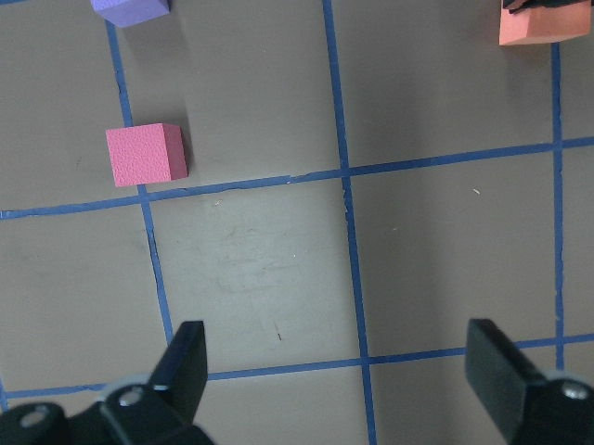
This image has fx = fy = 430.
What is the depth gap between the gripper fingertips and the pinkish-red block at pixel (x=145, y=152), along the approach direction only in mm? Leave out the unit.
297

Suppose you drive the end effector forward by 400 mm. Would you still come up short of the orange block at pixel (x=535, y=25)? Reply YES or NO.
NO

Need to align with the pinkish-red block at pixel (x=145, y=152): what's my horizontal and vertical correction in mm? Leave out the unit. Positive means left and down.
(181, -48)

In the tool frame, what's the up-or-down component of the offset to the orange block at pixel (x=535, y=25) from the tool axis in mm? Leave out the unit. Use signs: + is down.
-168

What lateral offset separates the orange block at pixel (x=535, y=25) from the gripper's fingertips in mm? Leave out the unit. Positive means left.
-200

